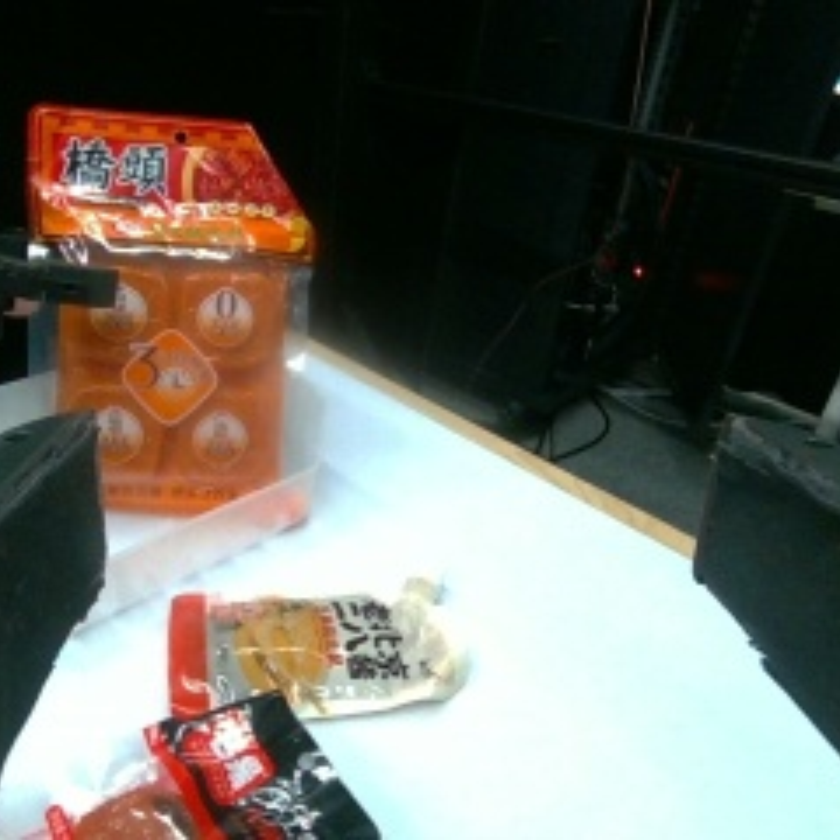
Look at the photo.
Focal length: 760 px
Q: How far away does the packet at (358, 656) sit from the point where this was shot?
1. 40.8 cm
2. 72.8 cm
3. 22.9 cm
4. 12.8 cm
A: 1.
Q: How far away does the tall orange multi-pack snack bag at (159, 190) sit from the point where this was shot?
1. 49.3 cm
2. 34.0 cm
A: 1.
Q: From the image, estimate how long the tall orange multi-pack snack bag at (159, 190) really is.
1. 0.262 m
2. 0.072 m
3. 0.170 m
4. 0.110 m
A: 1.
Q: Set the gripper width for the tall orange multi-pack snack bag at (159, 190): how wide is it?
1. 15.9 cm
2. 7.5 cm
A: 1.
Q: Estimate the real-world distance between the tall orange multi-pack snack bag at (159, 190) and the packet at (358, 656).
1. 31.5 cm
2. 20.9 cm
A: 1.
